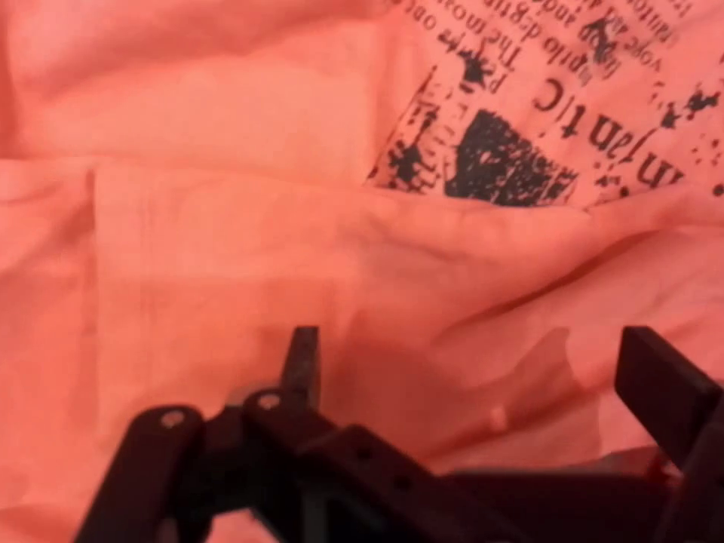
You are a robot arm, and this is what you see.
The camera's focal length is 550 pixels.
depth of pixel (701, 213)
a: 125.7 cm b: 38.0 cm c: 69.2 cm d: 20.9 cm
d
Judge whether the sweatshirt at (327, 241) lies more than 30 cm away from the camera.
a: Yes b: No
b
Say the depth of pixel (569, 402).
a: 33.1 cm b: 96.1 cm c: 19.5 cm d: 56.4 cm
c
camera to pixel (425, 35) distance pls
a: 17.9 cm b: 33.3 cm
a
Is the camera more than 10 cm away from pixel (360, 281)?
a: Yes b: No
a
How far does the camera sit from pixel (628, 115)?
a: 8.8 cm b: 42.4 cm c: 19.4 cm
c
